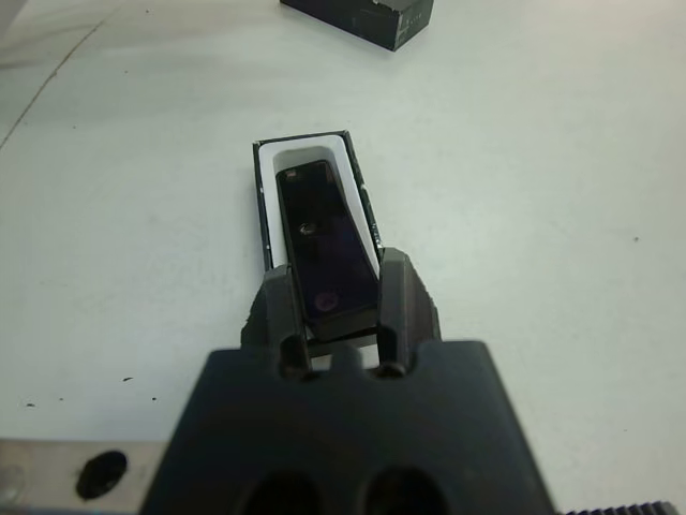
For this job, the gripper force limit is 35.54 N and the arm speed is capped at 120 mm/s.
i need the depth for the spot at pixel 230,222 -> around 161 millimetres
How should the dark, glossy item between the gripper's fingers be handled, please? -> Please grip it gently by its sides and move it slowly to avoid scratching its glossy face.
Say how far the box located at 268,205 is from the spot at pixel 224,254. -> around 35 millimetres
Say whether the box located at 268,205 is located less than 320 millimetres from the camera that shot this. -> yes
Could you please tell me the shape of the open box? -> Rectangular
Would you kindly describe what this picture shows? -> A dark gripper is positioned over a dark, phone-like object in an open box with a white lining, on a pale surface with another dark box-like object farther away.
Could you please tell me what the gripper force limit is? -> 35.54 N
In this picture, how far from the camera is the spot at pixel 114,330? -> around 133 millimetres
